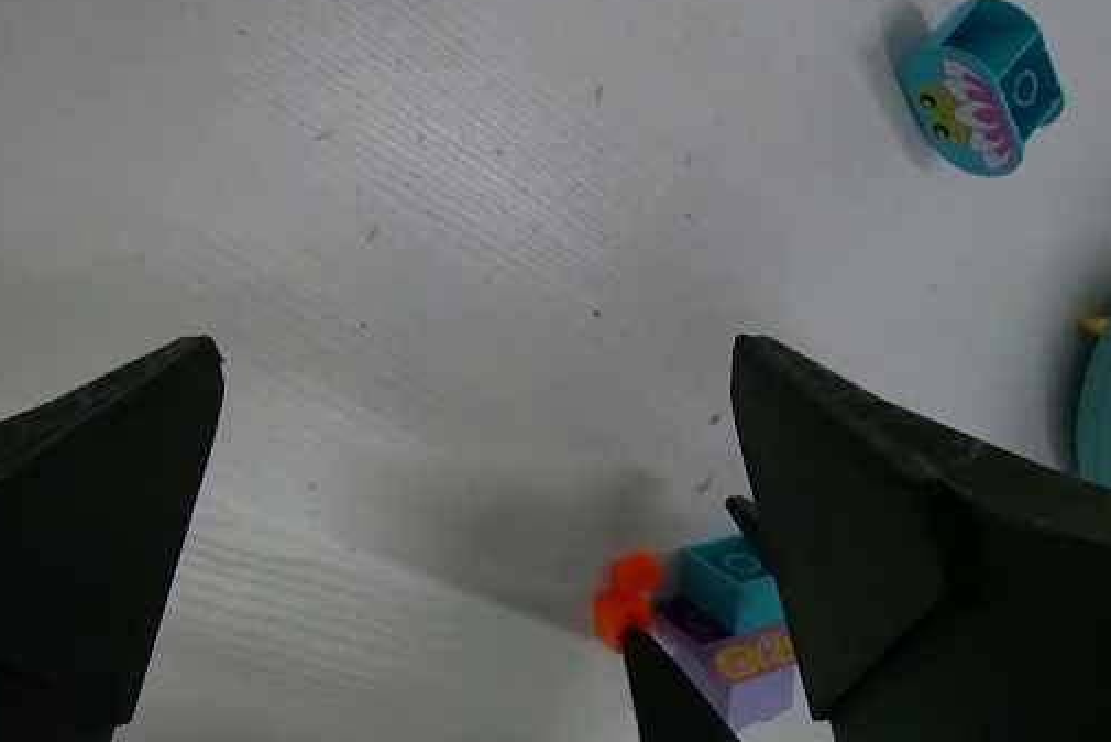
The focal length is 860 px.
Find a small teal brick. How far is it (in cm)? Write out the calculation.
Location: (724, 577)
Endpoints: (714, 540), (742, 633)
Size in the image = √((742 - 714)² + (633 - 540)²) = 97 px
Physical size ≈ 3.6 cm
Depth = focal length × physical size / size in the image = 860 × 3.6 / 97 = 31.9 cm
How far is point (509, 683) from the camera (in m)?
0.297
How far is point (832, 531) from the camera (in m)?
0.105
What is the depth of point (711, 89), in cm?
29.9
